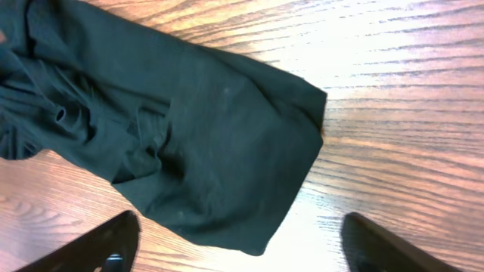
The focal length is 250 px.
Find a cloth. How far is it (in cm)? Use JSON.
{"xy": [184, 120], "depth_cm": 25.1}
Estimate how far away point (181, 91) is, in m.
0.25
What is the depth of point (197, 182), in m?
0.26
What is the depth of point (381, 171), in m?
0.20
